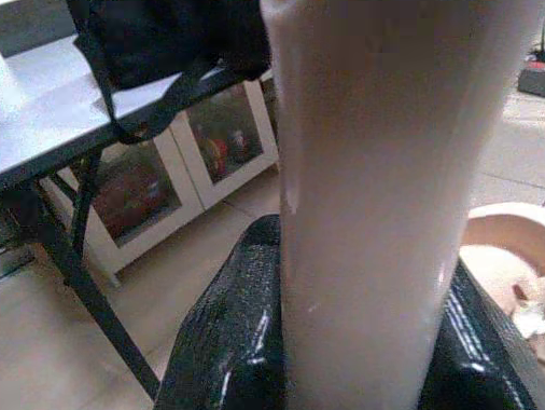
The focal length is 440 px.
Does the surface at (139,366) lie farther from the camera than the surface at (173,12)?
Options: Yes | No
Yes
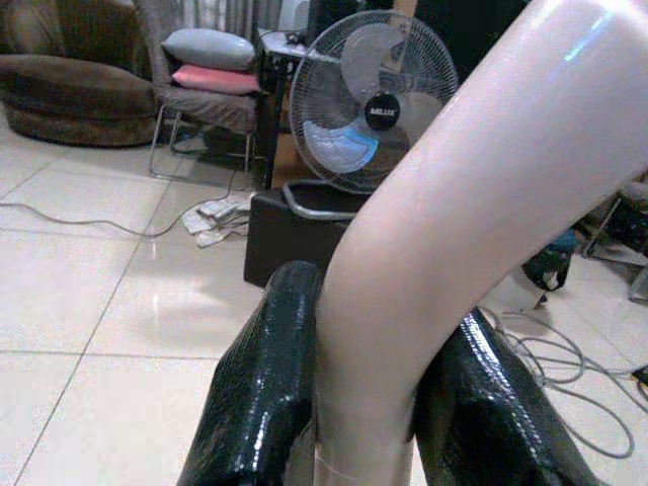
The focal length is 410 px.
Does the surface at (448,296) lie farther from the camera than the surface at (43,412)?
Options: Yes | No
No
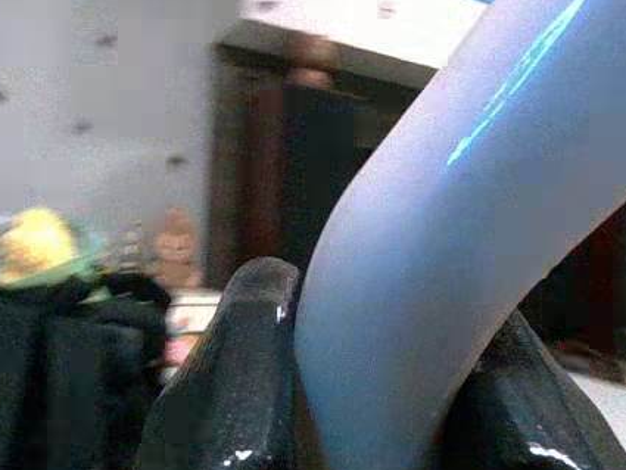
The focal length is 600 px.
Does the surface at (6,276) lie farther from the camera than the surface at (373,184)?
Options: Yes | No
Yes
